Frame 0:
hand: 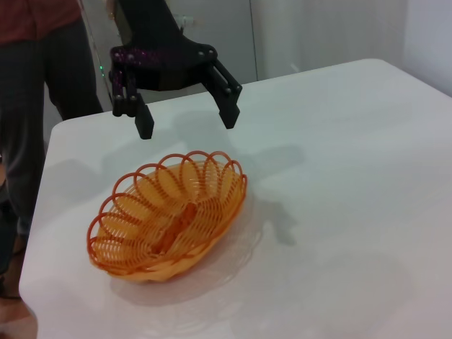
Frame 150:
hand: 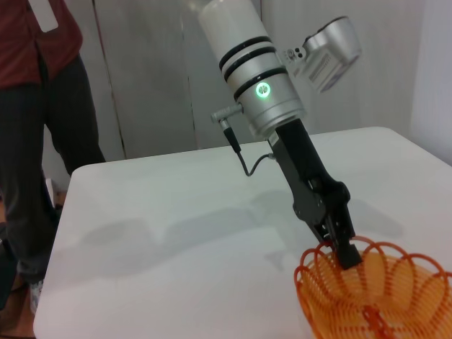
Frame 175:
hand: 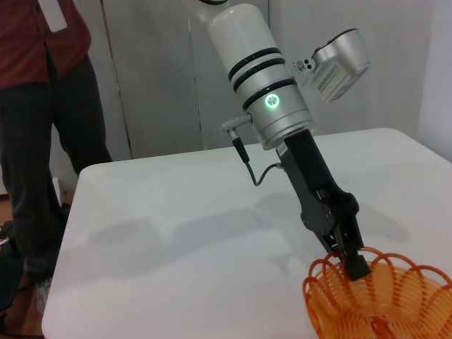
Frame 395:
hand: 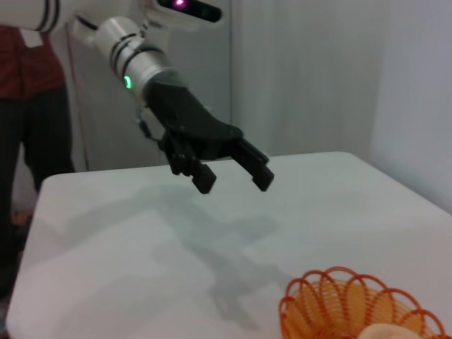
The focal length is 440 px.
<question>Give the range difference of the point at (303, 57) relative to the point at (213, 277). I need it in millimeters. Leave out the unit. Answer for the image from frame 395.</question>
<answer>732</answer>
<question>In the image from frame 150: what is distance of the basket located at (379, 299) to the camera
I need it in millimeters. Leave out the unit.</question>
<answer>410</answer>
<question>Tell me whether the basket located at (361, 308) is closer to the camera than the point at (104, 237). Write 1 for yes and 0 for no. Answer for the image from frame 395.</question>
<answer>1</answer>
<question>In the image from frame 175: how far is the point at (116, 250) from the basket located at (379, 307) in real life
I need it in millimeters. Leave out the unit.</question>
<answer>310</answer>
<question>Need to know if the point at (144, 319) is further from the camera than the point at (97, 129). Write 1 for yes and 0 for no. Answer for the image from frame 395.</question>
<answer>0</answer>
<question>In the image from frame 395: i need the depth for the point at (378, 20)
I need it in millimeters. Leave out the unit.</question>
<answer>870</answer>
